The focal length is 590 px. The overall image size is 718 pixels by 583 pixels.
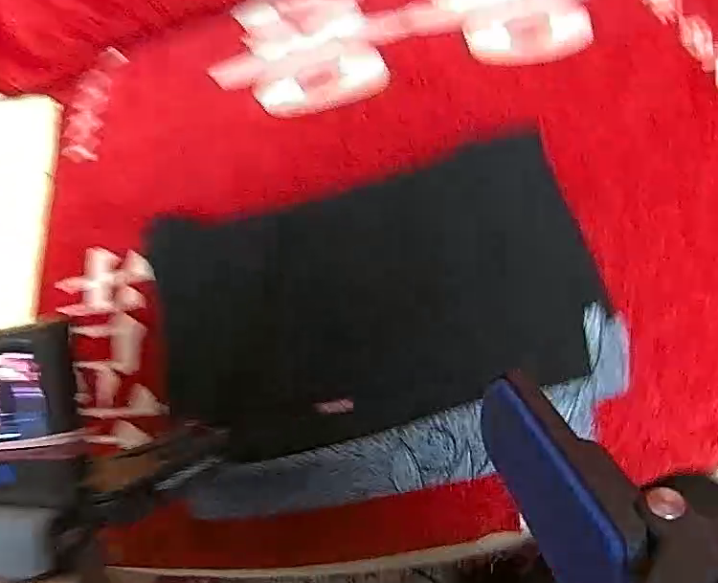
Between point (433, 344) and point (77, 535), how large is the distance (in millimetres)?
207

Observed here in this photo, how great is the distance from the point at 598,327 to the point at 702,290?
122 mm

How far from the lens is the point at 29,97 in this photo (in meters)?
0.600

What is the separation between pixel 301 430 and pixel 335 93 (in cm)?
29.9

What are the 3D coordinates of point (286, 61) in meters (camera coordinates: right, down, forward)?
(-0.064, -0.217, 0.527)

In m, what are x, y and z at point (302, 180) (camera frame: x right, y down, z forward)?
(-0.045, -0.088, 0.460)

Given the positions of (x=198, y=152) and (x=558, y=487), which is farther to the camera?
(x=198, y=152)

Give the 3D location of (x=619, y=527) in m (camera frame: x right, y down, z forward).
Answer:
(0.040, 0.035, 0.076)

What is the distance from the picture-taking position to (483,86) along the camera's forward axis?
0.462m

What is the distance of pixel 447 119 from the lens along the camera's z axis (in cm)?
45.5

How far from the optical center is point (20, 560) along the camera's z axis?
0.650ft

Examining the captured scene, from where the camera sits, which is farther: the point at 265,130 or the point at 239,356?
the point at 265,130

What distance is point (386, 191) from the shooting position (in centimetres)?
35.9

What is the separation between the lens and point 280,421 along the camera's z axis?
336 mm

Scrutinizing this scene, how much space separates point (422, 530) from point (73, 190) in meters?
0.439

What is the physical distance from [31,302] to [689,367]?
0.540m

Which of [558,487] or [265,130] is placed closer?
[558,487]

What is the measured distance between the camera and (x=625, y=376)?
1.015 ft

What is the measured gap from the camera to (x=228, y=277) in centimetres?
36.7

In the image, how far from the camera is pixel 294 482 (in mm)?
325

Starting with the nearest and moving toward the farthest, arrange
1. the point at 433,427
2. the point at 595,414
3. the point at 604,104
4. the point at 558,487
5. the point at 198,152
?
the point at 558,487
the point at 433,427
the point at 595,414
the point at 604,104
the point at 198,152

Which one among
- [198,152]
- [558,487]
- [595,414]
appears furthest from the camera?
[198,152]

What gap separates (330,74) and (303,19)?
0.096 metres
